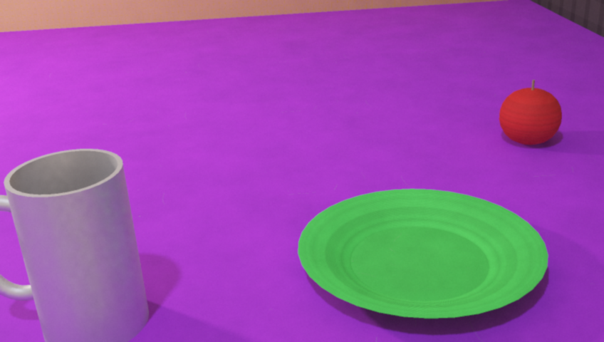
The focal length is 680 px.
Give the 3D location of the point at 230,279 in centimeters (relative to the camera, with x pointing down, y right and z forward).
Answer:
(8.0, -5.2, 49.5)

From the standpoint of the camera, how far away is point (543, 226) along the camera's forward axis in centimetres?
54.3

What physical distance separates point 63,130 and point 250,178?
27.9 cm

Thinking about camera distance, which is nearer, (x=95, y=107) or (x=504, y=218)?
(x=504, y=218)

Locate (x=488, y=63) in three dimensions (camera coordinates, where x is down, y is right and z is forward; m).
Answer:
(-0.152, 0.266, 0.961)

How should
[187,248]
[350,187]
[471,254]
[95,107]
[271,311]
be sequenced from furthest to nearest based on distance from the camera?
[95,107], [350,187], [187,248], [471,254], [271,311]

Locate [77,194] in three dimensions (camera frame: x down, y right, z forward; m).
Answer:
(0.013, -0.127, 0.383)

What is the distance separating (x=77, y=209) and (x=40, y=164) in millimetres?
65

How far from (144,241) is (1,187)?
0.203 metres

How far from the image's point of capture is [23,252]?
0.409 m

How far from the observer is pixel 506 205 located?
1.894 ft

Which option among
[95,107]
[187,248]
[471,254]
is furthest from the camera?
[95,107]

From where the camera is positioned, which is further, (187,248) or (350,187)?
(350,187)

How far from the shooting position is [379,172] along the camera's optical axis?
0.651 metres

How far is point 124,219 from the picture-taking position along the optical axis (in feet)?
1.361

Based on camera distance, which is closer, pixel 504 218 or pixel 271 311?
pixel 271 311

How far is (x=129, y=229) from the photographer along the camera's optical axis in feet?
1.385

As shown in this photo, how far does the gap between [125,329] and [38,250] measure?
0.077 meters

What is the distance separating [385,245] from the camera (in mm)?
520

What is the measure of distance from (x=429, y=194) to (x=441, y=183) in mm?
62

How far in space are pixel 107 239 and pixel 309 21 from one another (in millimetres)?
929

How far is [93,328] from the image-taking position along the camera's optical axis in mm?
419

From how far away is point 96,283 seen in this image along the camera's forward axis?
1.339ft
